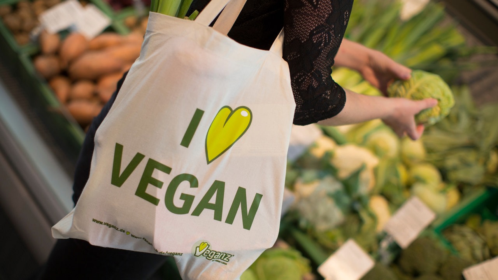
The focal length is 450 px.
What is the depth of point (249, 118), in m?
0.620
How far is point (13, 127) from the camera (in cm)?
118.9
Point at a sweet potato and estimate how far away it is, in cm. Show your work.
Pixel: (93, 65)
Opposite edges: (68, 70), (122, 61)
Apparent size = √((122 - 68)² + (70 - 61)²) = 55 px
True size ≈ 15.1 cm
Depth = focal length × true size / apparent size = 450 × 15.1 / 55 = 123.5 cm
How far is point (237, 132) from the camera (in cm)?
62.1
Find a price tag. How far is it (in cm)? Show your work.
Pixel: (409, 221)
Opposite edges: (394, 238), (425, 205)
Apparent size = √((425 - 394)² + (238 - 205)²) = 45 px
True size ≈ 11.9 cm
Depth = focal length × true size / apparent size = 450 × 11.9 / 45 = 119.0 cm
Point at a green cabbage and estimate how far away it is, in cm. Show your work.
Pixel: (423, 91)
Opposite edges: (398, 79), (449, 109)
Apparent size = √((449 - 398)² + (109 - 79)²) = 59 px
True size ≈ 12.6 cm
Depth = focal length × true size / apparent size = 450 × 12.6 / 59 = 96.1 cm
